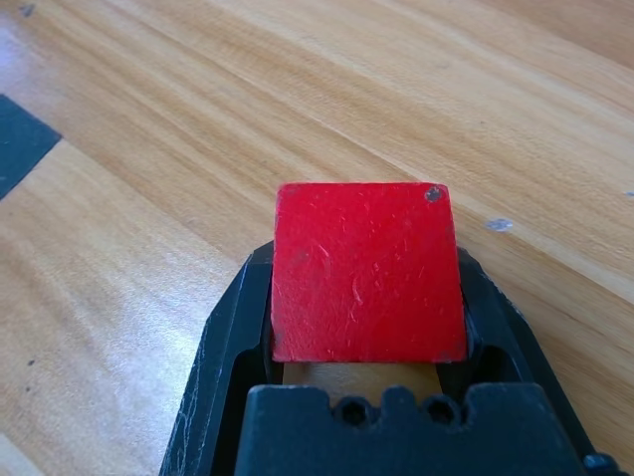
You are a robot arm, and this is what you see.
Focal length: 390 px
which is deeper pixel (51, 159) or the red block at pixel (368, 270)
pixel (51, 159)
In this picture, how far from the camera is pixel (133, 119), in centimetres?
15.4
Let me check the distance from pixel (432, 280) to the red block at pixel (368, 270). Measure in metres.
0.015
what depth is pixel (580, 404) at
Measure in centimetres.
11.4
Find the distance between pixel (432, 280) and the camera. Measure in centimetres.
8.9
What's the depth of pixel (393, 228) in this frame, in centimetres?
9.3
